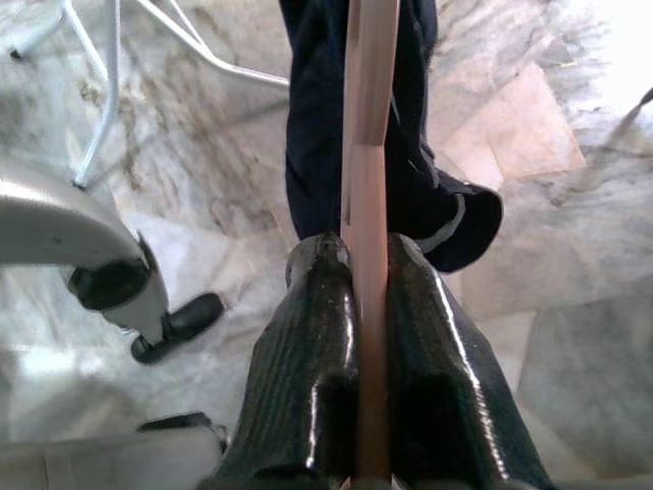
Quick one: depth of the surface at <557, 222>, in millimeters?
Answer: 865
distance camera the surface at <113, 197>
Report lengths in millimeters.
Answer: 915
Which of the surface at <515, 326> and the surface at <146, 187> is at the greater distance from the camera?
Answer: surface at <146, 187>
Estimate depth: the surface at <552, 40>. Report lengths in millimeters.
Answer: 1066
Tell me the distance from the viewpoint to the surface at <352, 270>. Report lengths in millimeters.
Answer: 75
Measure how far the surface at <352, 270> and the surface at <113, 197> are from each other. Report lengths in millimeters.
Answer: 968
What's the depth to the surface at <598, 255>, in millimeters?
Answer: 835
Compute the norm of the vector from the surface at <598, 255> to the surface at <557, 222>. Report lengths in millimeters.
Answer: 101
